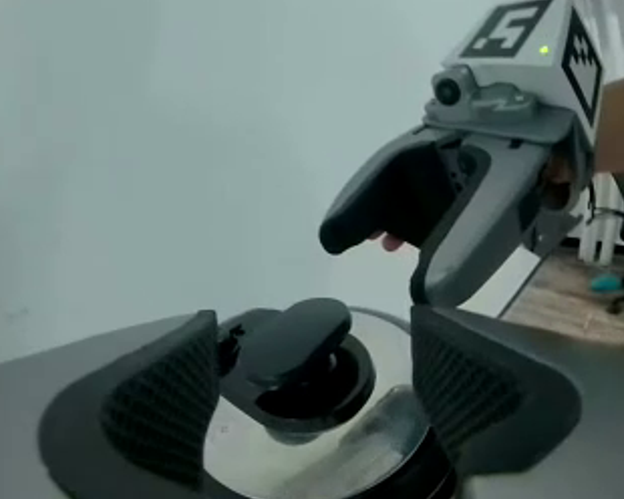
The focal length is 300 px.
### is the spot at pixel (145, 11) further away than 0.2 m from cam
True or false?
True

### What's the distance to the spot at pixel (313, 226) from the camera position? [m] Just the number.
0.693

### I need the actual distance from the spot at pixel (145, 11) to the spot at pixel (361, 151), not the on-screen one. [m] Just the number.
0.569

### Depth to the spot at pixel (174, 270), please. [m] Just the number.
0.537

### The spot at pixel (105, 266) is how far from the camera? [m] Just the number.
0.466

